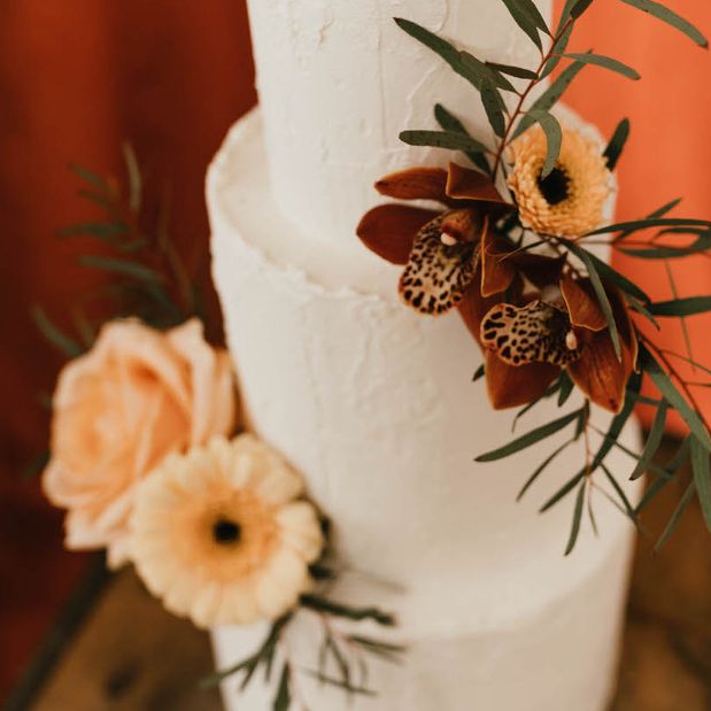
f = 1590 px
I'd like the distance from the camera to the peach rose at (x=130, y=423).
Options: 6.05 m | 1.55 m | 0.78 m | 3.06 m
0.78 m
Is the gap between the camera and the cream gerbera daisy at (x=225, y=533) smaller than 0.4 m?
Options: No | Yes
No
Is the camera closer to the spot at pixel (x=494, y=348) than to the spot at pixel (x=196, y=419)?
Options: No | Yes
Yes
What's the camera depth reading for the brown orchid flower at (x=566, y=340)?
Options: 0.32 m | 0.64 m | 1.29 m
0.64 m
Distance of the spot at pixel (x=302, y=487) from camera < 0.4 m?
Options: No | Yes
No
